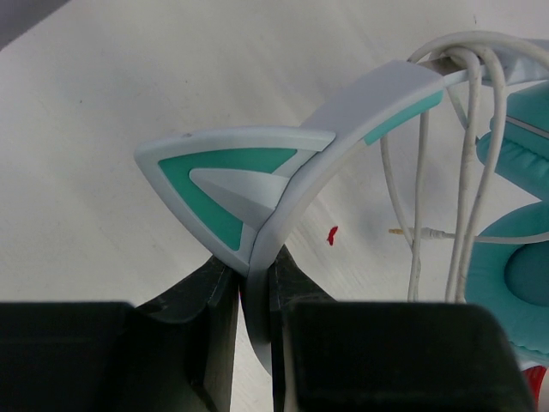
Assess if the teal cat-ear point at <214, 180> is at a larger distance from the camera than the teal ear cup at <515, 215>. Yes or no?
no
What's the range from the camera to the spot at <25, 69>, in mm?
220 mm
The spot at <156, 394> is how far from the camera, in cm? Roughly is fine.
5 cm
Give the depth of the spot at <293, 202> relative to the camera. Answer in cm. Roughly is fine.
10 cm
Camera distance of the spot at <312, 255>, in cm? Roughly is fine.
27 cm
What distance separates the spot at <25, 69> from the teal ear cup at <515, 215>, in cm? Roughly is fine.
31 cm
